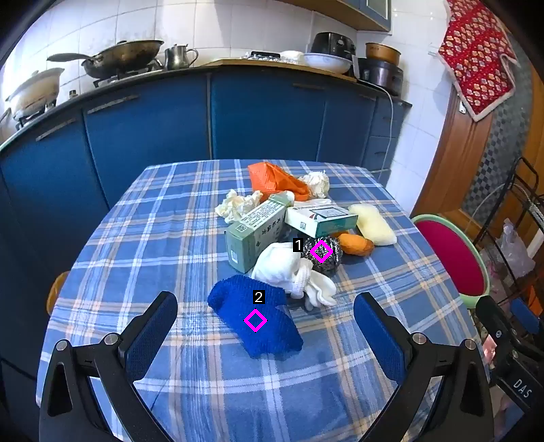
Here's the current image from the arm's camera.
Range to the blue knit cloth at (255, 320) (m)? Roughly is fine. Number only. 0.16
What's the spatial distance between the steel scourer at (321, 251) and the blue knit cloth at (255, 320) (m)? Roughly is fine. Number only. 0.10
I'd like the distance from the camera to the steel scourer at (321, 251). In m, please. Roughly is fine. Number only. 0.22
